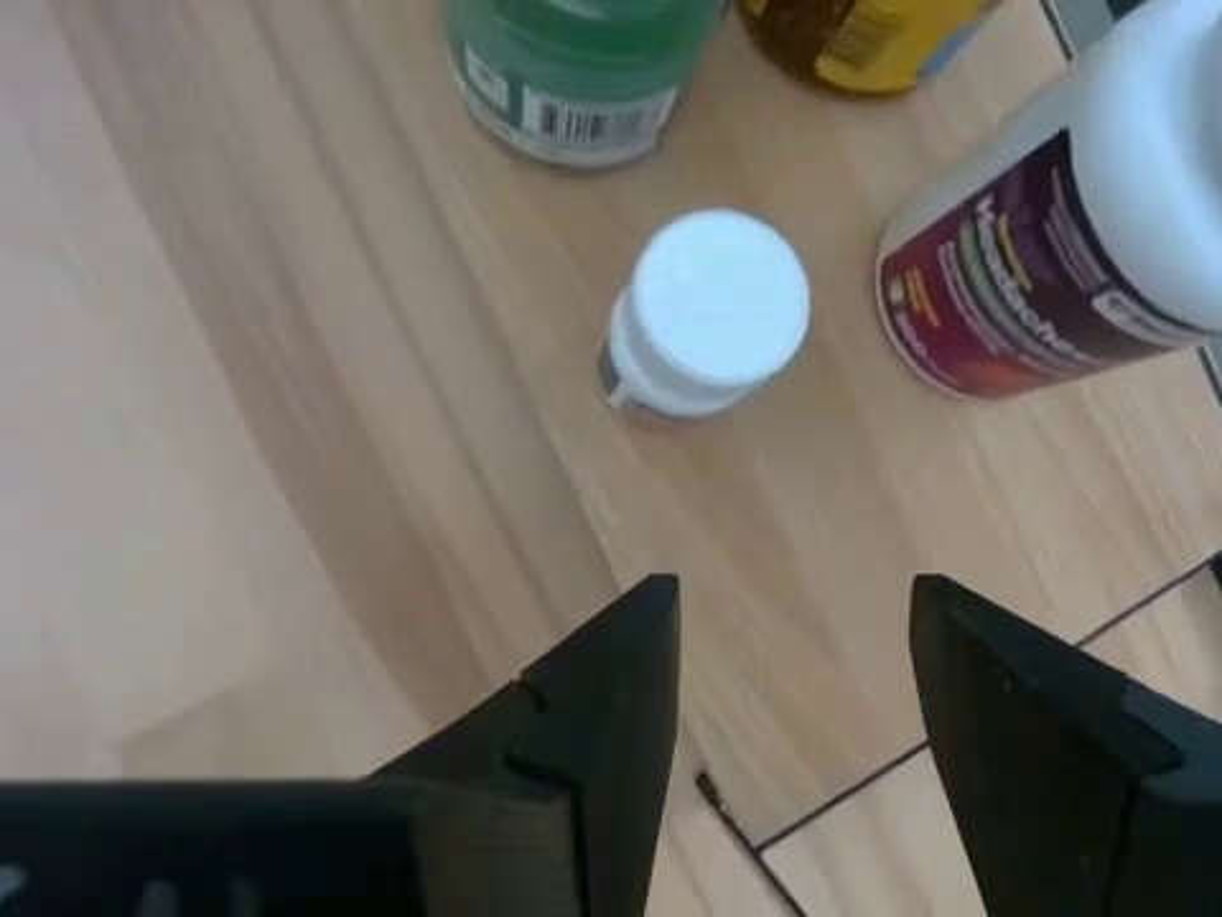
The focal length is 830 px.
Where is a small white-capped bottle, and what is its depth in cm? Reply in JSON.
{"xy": [714, 309], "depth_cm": 15.1}
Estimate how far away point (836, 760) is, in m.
0.223
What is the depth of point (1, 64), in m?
0.223
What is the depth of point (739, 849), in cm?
25.5
